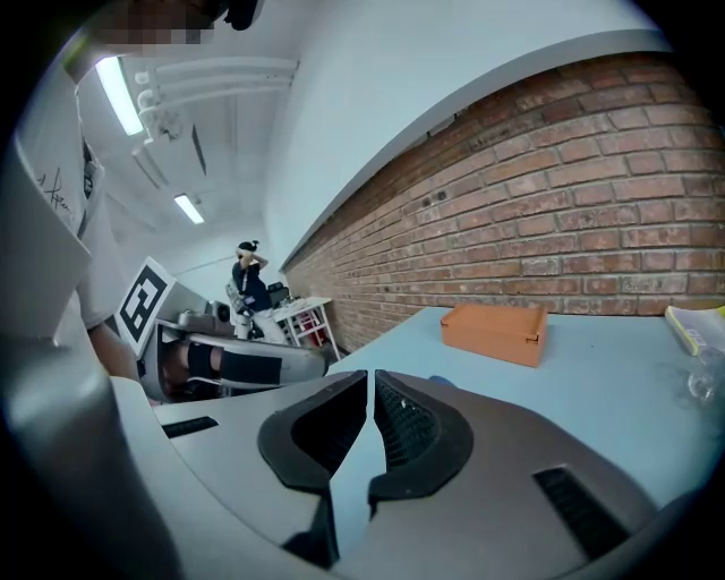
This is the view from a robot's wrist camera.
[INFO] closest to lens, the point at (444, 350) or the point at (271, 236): the point at (444, 350)
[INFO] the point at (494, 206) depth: 420 millimetres
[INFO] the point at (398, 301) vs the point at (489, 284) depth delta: 412 millimetres
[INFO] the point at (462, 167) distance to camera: 444 millimetres
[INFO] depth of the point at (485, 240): 480 millimetres
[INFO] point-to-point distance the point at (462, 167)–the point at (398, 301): 683 millimetres
